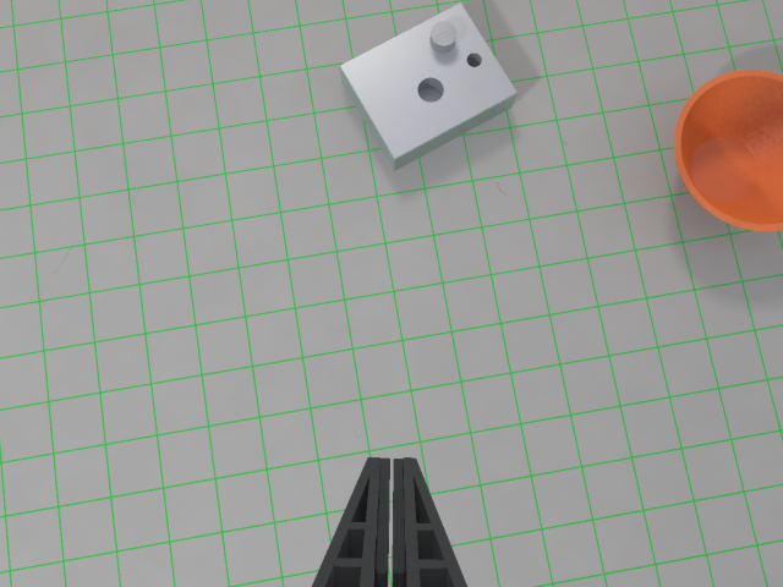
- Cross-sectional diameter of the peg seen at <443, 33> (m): 0.014
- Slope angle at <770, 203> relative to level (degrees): 54
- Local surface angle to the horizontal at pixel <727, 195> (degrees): 2
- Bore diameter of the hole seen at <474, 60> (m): 0.008
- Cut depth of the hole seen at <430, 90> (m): 0.012
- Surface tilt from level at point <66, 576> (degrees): 0
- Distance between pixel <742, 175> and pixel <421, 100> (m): 0.184
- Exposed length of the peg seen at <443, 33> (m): 0.007
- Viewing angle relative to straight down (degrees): 8
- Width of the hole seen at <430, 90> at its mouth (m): 0.014
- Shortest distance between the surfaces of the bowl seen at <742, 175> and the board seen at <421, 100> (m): 0.082
